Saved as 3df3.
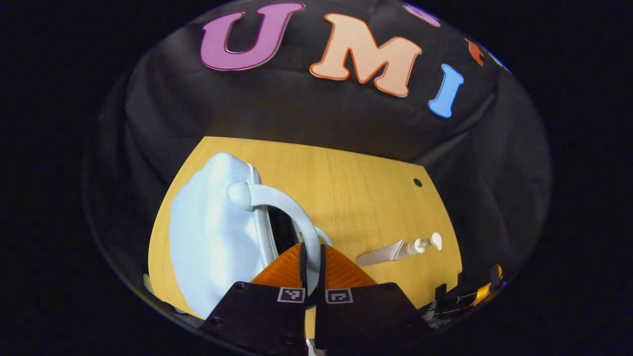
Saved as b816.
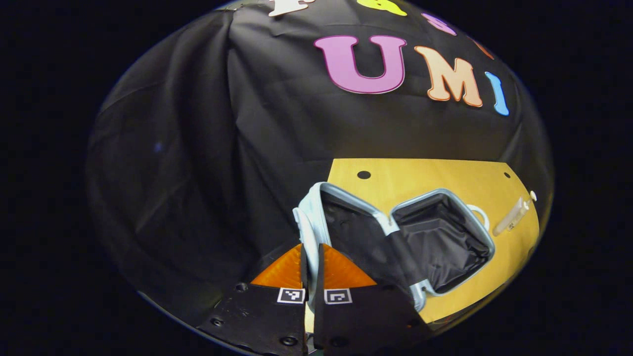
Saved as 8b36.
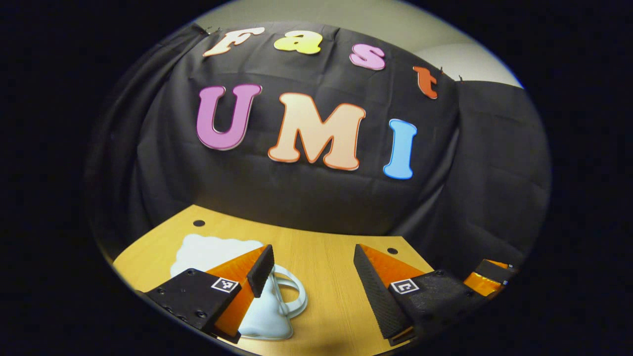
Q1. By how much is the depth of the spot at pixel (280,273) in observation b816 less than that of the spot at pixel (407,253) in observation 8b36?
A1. 18.1 inches

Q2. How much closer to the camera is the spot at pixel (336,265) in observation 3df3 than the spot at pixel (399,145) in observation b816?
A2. 19.7 inches

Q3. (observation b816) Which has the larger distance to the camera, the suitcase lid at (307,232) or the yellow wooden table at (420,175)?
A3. the yellow wooden table

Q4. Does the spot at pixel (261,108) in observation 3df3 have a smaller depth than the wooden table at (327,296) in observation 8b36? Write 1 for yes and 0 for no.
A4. 0

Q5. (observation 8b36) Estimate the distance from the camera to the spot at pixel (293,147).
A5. 21.6 inches

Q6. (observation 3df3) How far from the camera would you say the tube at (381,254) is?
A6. 10.7 inches

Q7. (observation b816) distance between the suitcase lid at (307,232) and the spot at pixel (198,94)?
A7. 25.8 inches

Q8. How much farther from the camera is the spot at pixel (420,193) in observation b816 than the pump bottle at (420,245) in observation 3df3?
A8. 8.6 inches

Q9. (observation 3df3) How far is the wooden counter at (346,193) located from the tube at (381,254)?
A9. 10.8 inches

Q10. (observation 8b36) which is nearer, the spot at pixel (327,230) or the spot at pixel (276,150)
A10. the spot at pixel (276,150)

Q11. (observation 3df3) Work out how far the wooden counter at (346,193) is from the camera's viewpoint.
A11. 20.2 inches

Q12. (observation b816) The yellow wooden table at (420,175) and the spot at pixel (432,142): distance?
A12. 7.5 inches

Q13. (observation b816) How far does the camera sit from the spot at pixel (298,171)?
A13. 30.6 inches

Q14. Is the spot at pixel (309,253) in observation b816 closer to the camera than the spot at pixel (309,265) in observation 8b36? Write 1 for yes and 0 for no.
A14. 1

